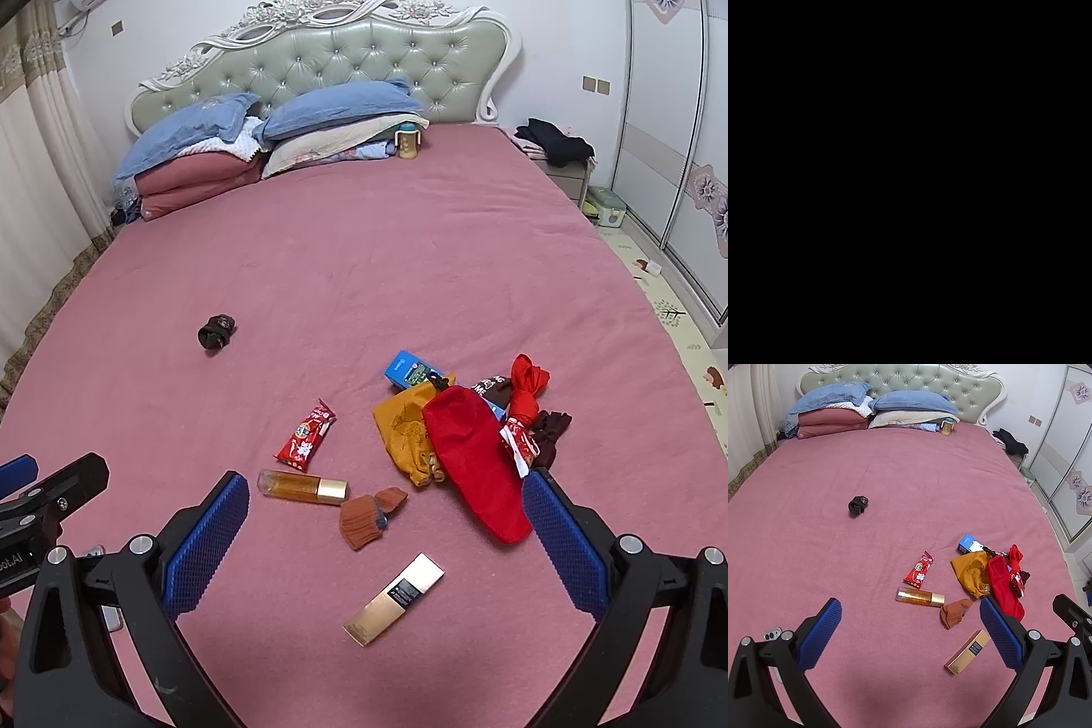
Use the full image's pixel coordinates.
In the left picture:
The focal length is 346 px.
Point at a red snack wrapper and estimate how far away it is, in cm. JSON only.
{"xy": [306, 436], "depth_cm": 44.3}
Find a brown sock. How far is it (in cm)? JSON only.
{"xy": [371, 517], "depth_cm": 35.3}
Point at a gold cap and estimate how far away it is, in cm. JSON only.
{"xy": [332, 490], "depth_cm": 38.8}
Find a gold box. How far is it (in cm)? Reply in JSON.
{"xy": [395, 600], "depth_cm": 29.6}
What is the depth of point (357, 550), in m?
0.36
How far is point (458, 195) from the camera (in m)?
0.85
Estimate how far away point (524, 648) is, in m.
0.27
